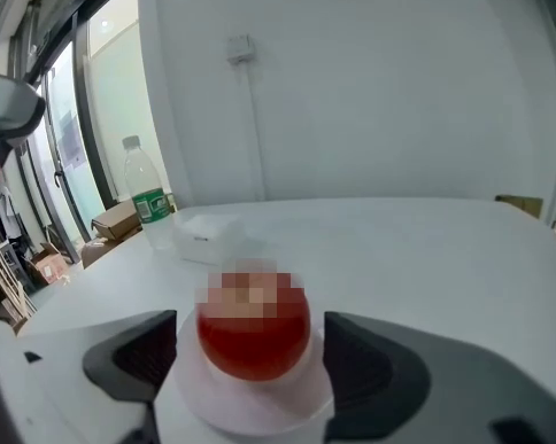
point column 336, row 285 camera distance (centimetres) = 21
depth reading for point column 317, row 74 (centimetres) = 43
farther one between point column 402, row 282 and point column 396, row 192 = point column 396, row 192
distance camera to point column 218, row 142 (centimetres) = 53
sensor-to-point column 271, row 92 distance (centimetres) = 46
